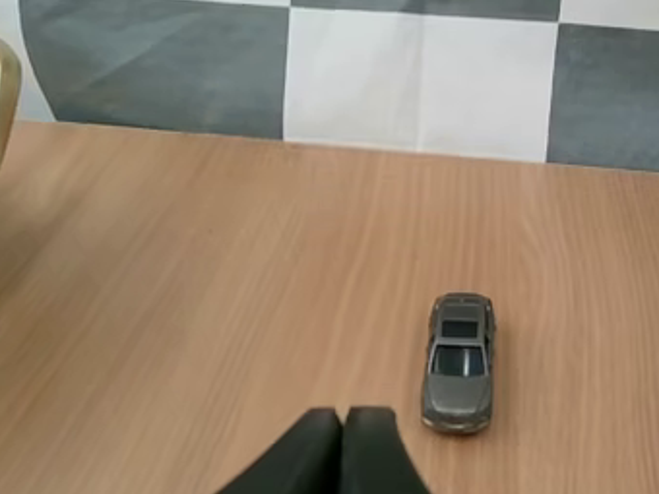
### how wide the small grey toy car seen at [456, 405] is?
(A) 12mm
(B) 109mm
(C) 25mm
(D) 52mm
(C) 25mm

